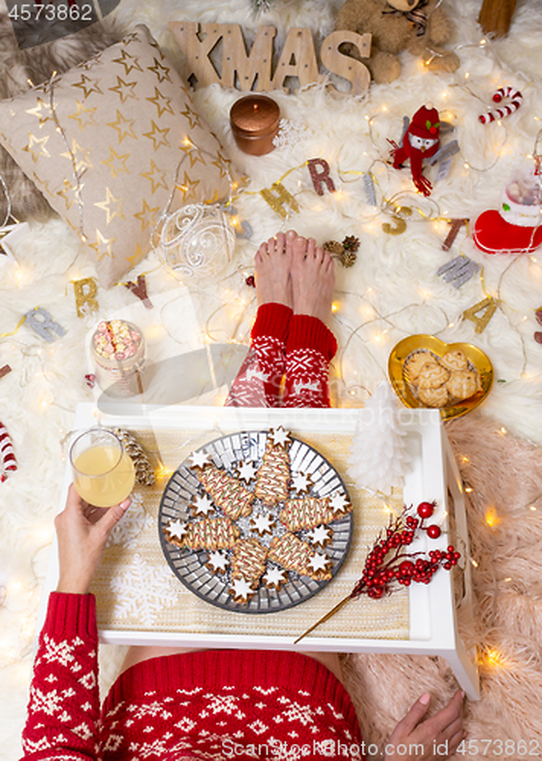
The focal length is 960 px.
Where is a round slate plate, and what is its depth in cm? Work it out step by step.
Pixel: (198, 559)
Endpoints: (168, 562), (341, 481)
Size in the image = sqrt((341 - 168)^2 + (562 - 481)^2) = 191 px
True size ≈ 25.0 cm
Depth = focal length * true size / size in the image = 960 * 25.0 / 191 = 125.7 cm
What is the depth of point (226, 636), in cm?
120.1
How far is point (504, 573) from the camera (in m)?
1.408
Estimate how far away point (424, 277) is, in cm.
163.1
